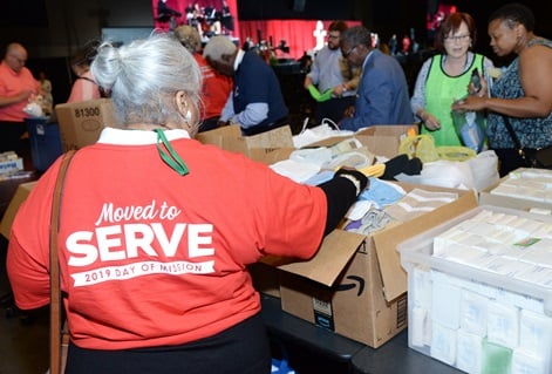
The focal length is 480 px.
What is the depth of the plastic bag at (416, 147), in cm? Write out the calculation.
Edge pixels: (398, 149), (436, 149)
Real span ~ 14.7 cm
Span in the image = 436 - 398 = 38 px
Depth = focal length * real span / span in the image = 480 * 14.7 / 38 = 185.7 cm
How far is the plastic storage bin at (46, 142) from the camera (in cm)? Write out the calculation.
Edge pixels: (32, 118), (42, 172)
Real span ~ 37.0 cm
Span in the image = sqrt((42 - 32)**2 + (172 - 118)**2) = 55 px
Depth = focal length * real span / span in the image = 480 * 37.0 / 55 = 322.9 cm
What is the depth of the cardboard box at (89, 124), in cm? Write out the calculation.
Edge pixels: (59, 130), (115, 118)
Real span ~ 26.1 cm
Span in the image = sqrt((115 - 59)**2 + (130 - 118)**2) = 57 px
Depth = focal length * real span / span in the image = 480 * 26.1 / 57 = 219.8 cm
